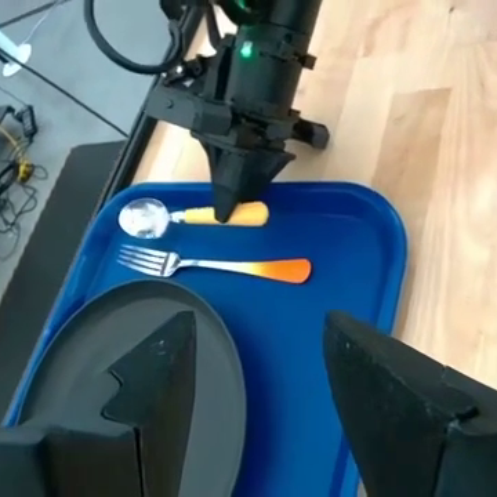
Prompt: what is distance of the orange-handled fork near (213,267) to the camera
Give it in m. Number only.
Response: 0.433

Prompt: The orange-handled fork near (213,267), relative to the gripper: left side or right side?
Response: left

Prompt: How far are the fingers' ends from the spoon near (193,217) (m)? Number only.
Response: 0.339

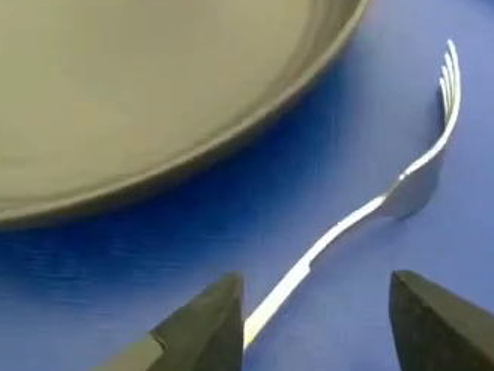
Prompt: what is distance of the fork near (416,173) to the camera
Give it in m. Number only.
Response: 0.158

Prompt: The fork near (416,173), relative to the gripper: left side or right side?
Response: right

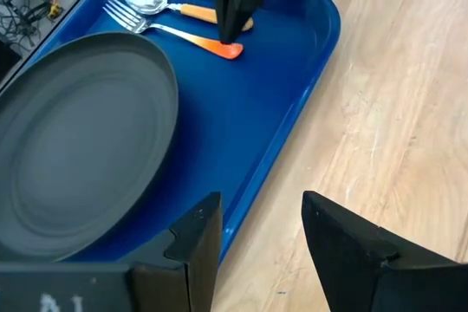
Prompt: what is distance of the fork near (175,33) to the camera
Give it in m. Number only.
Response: 0.334

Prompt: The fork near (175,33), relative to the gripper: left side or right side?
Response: left

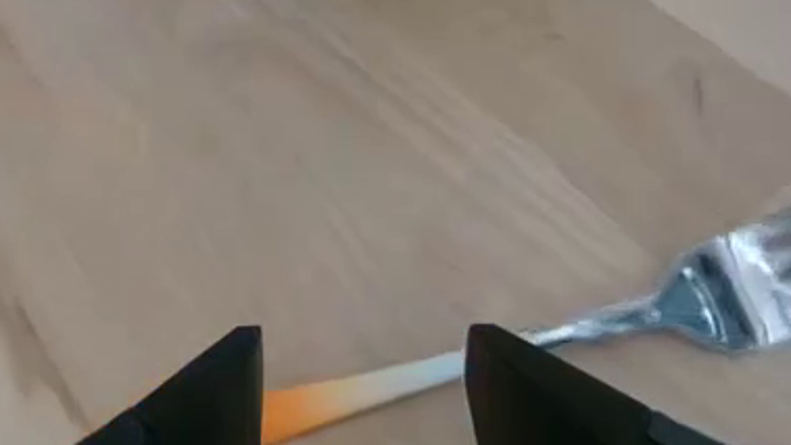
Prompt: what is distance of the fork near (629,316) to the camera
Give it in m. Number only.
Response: 0.155

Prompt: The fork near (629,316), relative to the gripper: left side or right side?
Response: right

